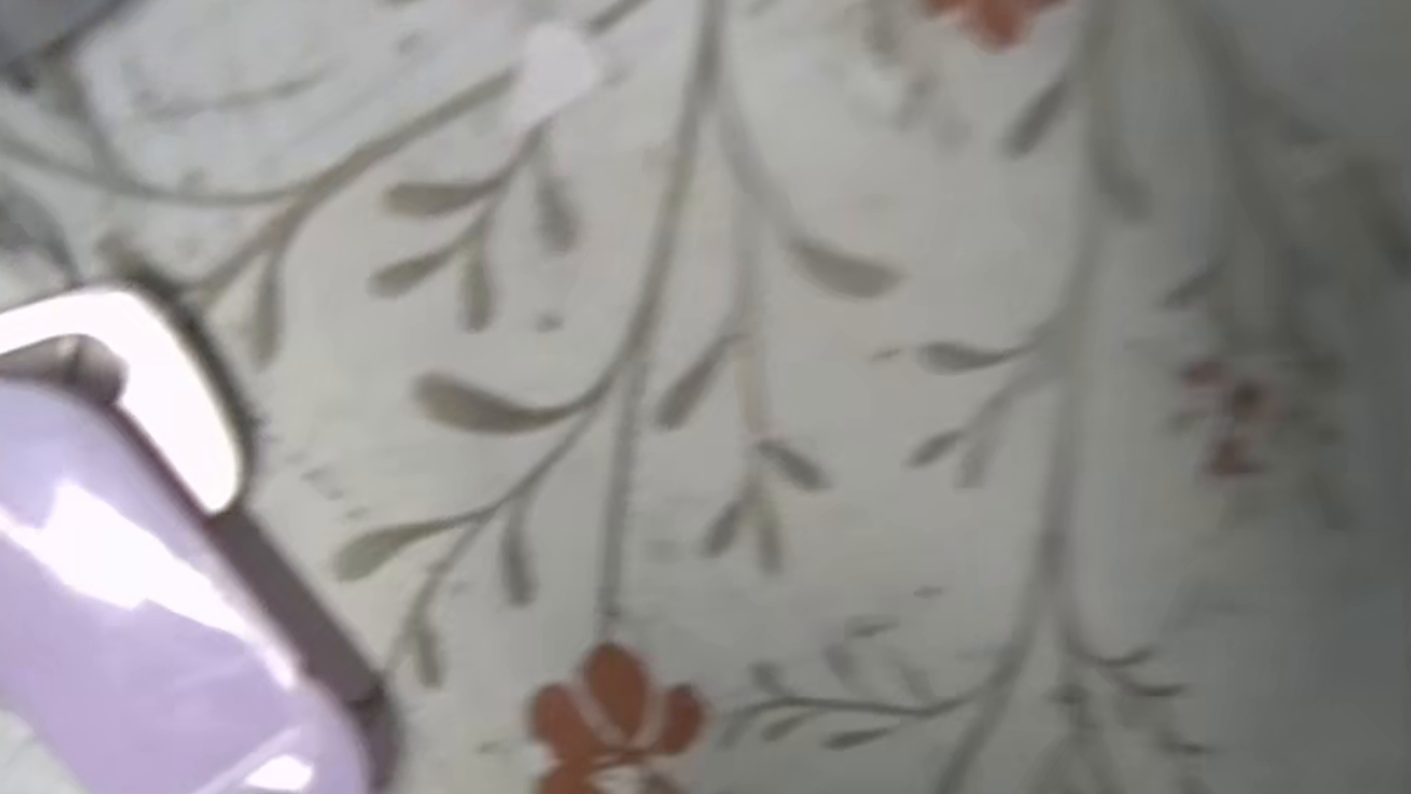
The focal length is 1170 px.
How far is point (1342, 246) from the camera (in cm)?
11.6
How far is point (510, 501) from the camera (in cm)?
10.6
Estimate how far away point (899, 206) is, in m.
0.106
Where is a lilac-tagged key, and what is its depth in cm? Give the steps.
Location: (74, 581)
Edge pixels: (26, 720), (221, 553)
Span in pixels = √((221 - 26)² + (720 - 553)²) = 257 px
True span ≈ 2.1 cm
Depth = focal length · true span / span in pixels = 1170 · 2.1 / 257 = 9.6 cm
